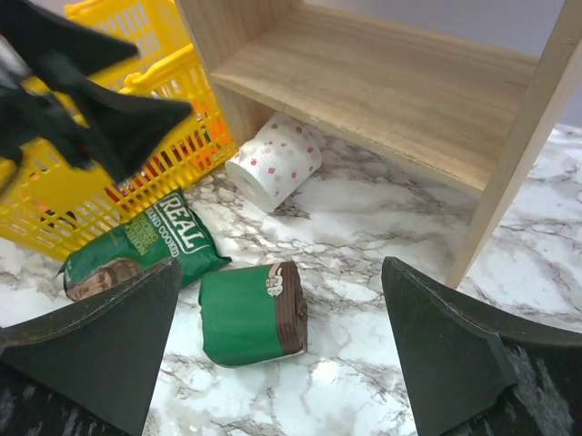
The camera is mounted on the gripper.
Query: In OpenGL-style texture coordinates with v = 0 at the bottom of the image, which has the smaller v, the roll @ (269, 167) or the green package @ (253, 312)?
Result: the green package
Query: If you spun the picture half a turn, which of the green package or the roll would sit higher in the frame?
Result: the green package
